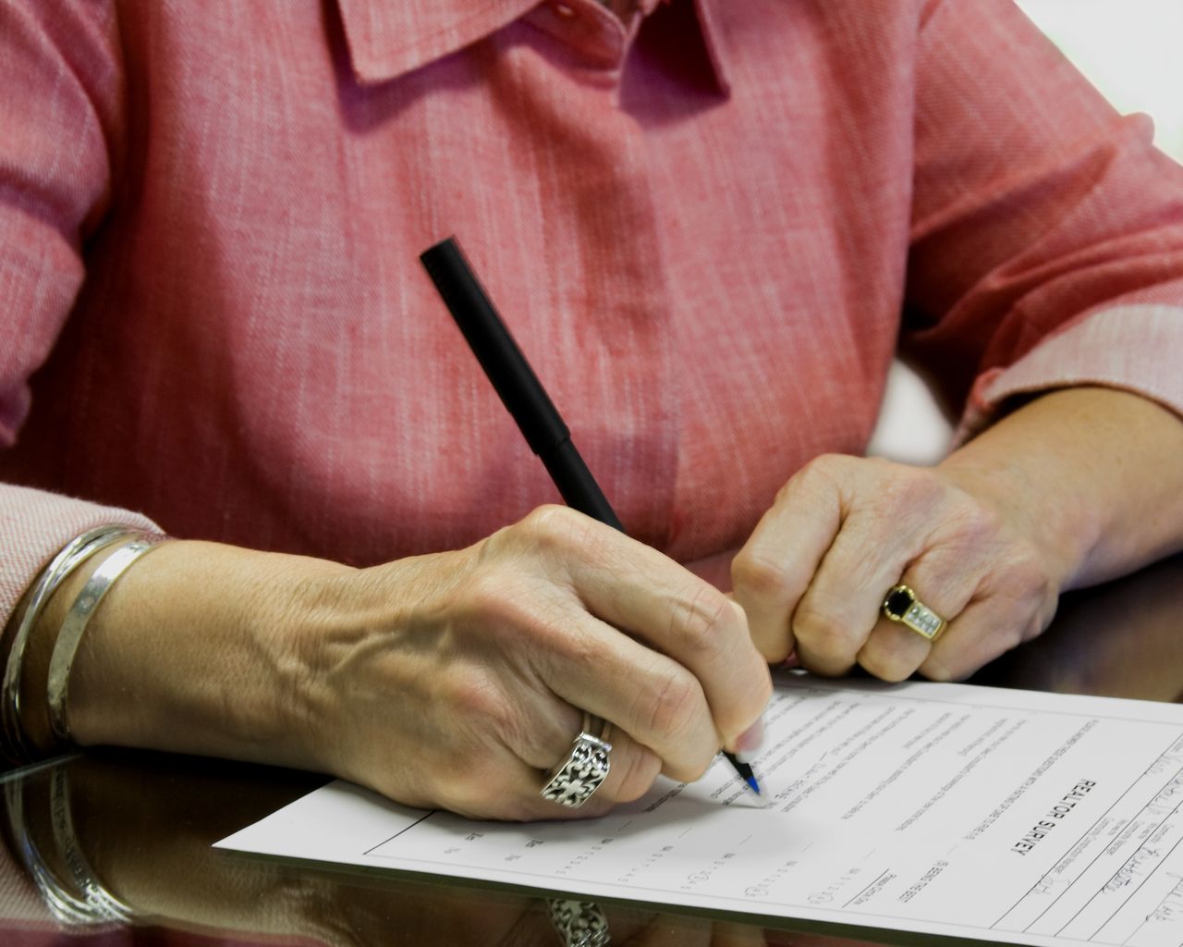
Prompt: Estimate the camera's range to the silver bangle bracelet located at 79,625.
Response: Roughly 0.474 m

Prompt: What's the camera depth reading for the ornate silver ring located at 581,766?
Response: Roughly 0.424 m

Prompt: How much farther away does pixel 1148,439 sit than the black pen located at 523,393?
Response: Roughly 0.159 m

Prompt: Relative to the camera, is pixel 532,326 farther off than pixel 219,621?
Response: Yes

